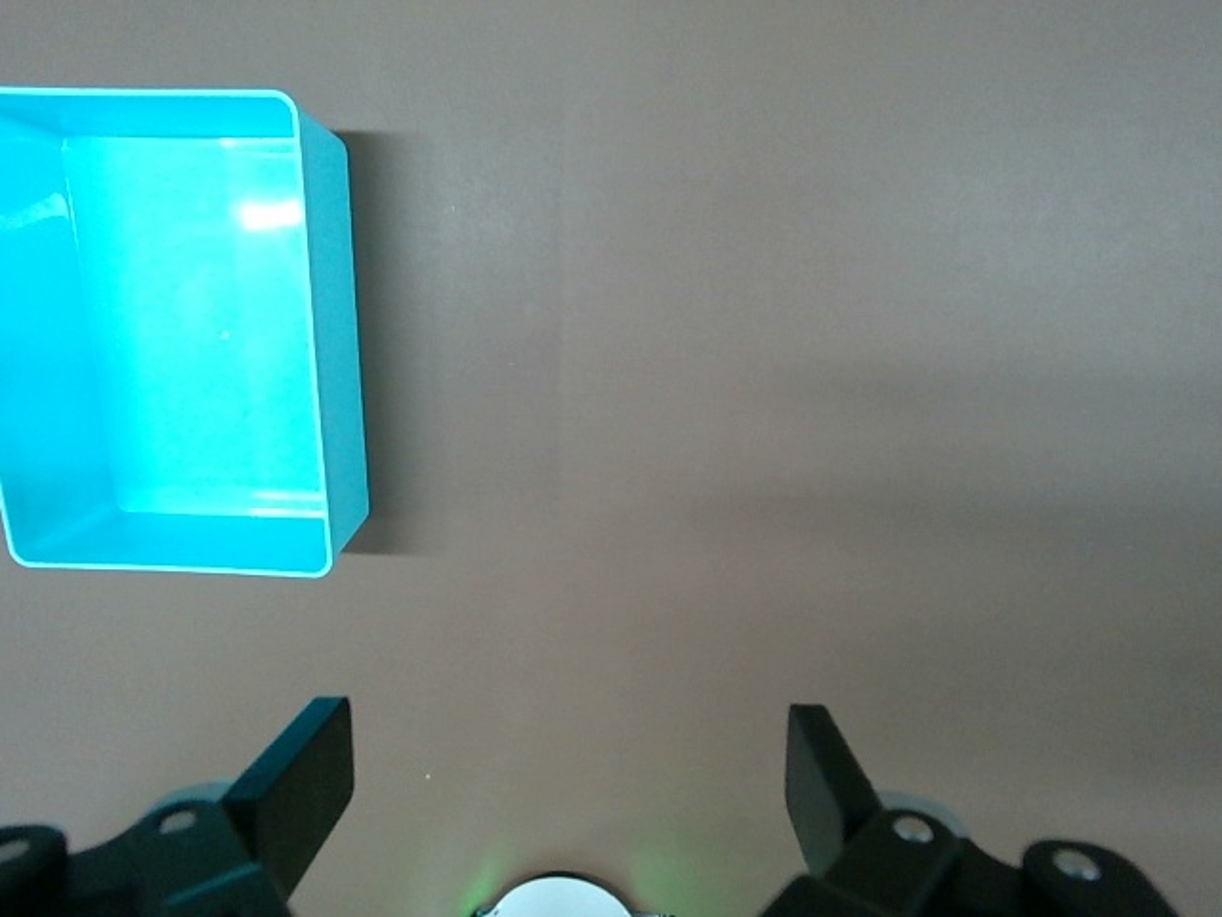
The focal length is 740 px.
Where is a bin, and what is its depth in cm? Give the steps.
Location: (331, 325)
Edges: (184, 90), (184, 572)
Apparent size = 572 − 90 = 482 px
Actual size ≈ 32.8 cm
Distance from the camera = focal length × actual size ÷ apparent size = 740 × 32.8 ÷ 482 = 50.4 cm
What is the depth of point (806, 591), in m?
0.621
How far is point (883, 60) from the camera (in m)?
0.528
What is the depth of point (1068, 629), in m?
0.619
